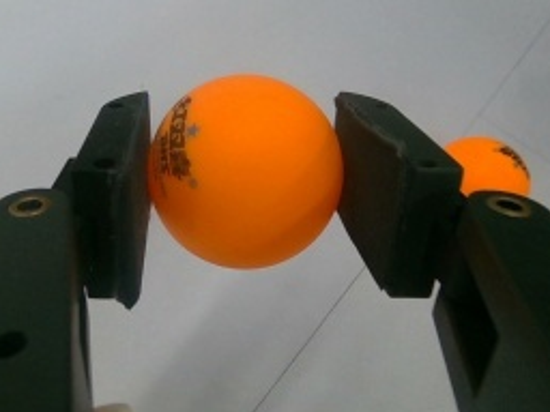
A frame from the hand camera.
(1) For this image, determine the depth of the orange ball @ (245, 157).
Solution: About 0.089 metres.
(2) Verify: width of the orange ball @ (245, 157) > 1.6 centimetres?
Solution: Yes.
